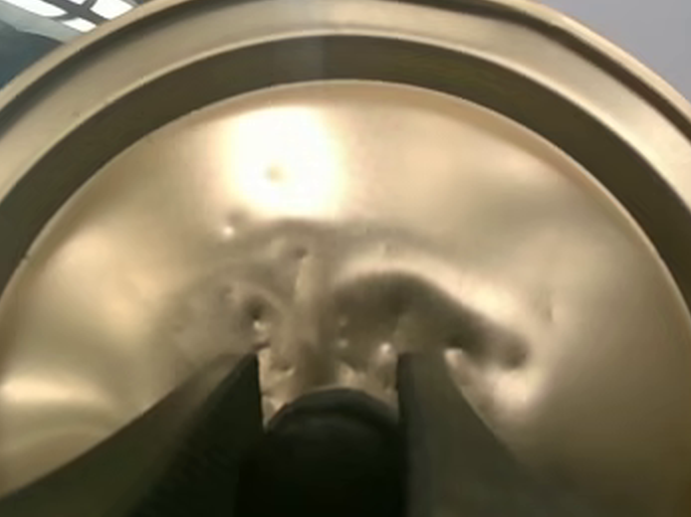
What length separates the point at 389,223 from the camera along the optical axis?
0.464 ft

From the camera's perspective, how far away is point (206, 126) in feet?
0.473

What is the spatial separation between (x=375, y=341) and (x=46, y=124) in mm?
69

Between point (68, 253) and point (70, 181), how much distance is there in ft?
0.043

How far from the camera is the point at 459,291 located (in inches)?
5.51

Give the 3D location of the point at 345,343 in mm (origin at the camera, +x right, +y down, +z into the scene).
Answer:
(0, 15, 141)

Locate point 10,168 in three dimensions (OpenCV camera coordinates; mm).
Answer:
(-58, -16, 139)

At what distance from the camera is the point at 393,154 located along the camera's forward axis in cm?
14.2

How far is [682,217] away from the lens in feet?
0.432

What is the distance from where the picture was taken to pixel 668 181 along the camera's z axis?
13.1 centimetres

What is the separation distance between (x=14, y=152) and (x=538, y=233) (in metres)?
0.094

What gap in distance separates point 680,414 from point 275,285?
7.6cm

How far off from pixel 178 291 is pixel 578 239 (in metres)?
0.073

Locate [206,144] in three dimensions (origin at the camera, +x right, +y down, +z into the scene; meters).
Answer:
(-0.025, -0.021, 0.144)

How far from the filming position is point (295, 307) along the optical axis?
0.466ft

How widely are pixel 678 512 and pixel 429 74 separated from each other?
91mm

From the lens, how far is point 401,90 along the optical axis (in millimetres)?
142

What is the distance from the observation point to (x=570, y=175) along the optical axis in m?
0.139
